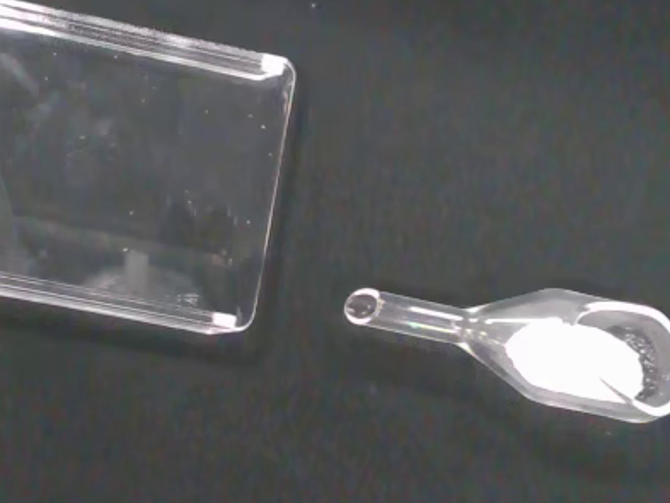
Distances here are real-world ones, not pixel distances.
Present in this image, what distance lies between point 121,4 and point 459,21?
0.385ft

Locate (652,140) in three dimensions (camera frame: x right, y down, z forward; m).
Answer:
(0.109, -0.038, 0.367)

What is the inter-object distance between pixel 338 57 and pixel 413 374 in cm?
11.2

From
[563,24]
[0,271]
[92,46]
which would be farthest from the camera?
[563,24]

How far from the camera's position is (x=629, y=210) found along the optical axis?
1.171 feet

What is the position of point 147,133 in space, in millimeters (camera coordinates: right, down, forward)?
(-60, -38, 333)

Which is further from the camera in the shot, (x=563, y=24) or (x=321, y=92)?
(x=563, y=24)

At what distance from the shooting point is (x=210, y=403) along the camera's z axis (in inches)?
12.16

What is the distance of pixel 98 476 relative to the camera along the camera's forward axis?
296mm

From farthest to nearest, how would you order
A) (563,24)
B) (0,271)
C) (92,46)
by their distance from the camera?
1. (563,24)
2. (92,46)
3. (0,271)

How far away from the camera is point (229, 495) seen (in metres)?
0.301

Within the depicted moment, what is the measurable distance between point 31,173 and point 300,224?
0.282 ft

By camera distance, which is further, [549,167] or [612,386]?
[549,167]

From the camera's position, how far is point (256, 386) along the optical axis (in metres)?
0.313

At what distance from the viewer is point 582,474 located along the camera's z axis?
0.323 metres

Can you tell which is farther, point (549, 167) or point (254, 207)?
point (549, 167)

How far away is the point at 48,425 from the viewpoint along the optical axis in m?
0.298

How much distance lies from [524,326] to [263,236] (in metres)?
0.086

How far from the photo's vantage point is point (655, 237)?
35.5 cm

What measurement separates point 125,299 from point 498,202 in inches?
5.00

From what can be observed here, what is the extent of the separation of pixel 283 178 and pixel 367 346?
2.42 inches

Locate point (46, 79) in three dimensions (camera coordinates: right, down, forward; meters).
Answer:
(-0.093, -0.056, 0.332)

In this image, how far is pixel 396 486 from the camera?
31.1 centimetres
